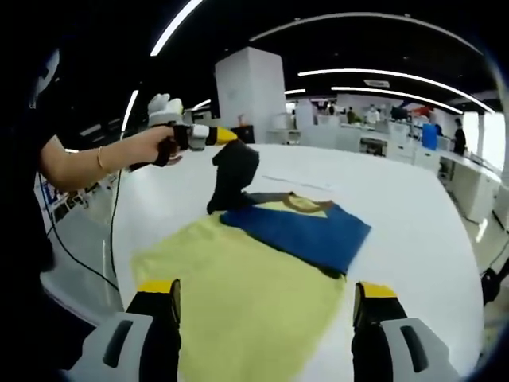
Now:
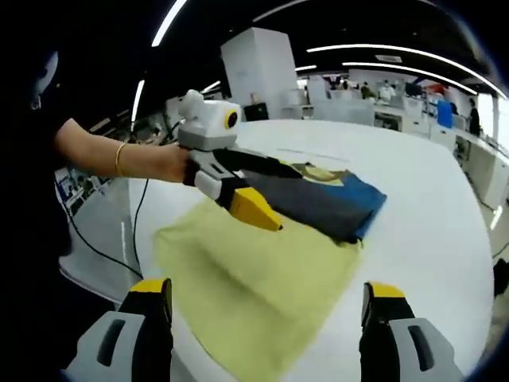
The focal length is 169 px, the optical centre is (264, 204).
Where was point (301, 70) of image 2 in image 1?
[291, 93]
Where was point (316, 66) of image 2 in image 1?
[305, 90]
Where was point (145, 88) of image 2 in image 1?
[138, 99]
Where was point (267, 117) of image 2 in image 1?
[253, 140]
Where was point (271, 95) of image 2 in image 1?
[259, 118]
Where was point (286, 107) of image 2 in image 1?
[273, 131]
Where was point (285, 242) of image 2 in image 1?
[269, 271]
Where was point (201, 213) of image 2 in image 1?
[181, 238]
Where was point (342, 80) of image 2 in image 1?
[329, 105]
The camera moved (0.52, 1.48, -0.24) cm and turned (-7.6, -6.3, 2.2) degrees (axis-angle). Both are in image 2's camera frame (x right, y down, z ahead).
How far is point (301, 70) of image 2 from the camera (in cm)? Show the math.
Match in image 1: (291, 93)
Lens distortion: too large to triangulate
Estimated depth ≈ 449.7 cm
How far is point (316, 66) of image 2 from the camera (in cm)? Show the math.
Match in image 1: (305, 90)
Lens distortion: too large to triangulate
Estimated depth ≈ 424.2 cm
